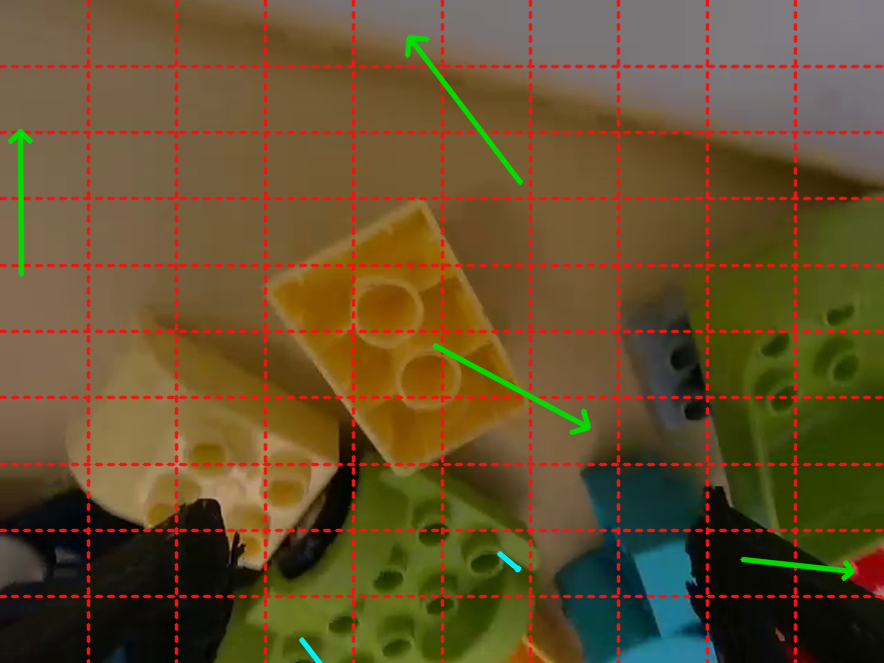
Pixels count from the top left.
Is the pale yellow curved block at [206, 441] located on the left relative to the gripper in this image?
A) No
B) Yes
B
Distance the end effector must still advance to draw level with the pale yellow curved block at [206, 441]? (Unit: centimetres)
1.9 cm
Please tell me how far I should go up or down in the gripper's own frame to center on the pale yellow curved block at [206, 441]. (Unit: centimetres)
up by 0.5 cm
